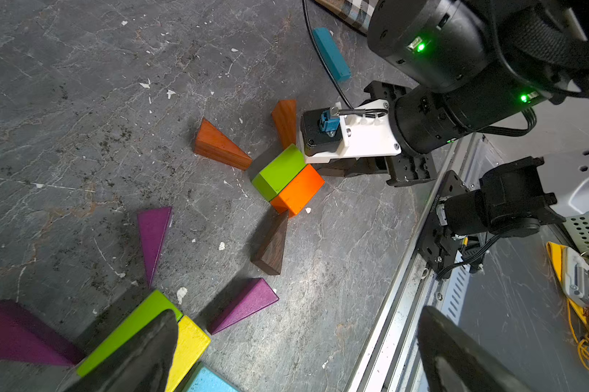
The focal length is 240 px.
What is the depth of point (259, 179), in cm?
26.4
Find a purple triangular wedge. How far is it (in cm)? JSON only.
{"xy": [256, 297], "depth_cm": 21.8}
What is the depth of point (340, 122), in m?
0.205
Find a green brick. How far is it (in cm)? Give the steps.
Pixel: (275, 176)
Edges: (270, 162), (289, 181)
Apparent size = √((289 − 270)² + (181 − 162)²) = 27 px
Real size ≈ 2.9 cm
Depth = focal length × real size ÷ apparent size = 240 × 2.9 ÷ 27 = 25.8 cm
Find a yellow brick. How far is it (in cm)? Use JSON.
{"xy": [193, 340], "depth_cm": 18.7}
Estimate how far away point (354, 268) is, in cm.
31.1
